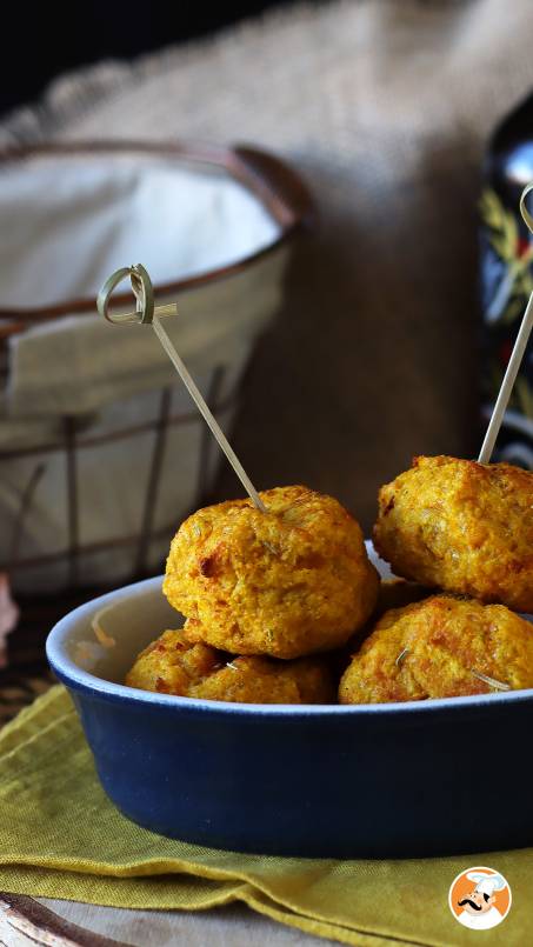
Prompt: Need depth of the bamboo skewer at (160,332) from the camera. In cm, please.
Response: 40.0 cm

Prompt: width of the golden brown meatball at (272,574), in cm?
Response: 4.3 cm

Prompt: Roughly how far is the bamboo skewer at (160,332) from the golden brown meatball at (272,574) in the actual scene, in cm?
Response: 5.4 cm

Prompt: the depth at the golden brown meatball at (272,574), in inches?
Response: 15.4 in

